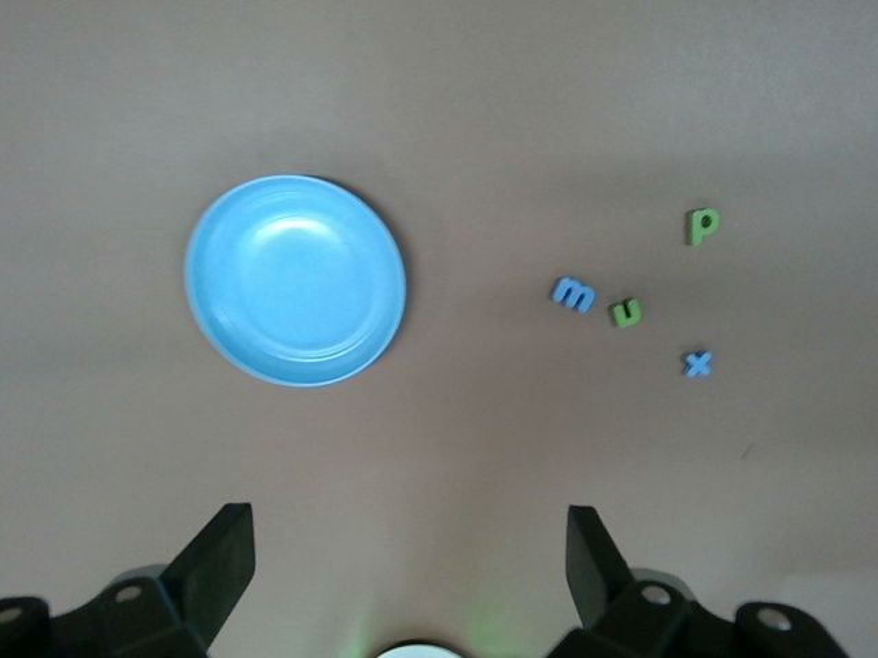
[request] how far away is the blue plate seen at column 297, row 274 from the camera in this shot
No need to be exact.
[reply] 20 inches
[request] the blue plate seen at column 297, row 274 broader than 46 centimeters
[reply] nope
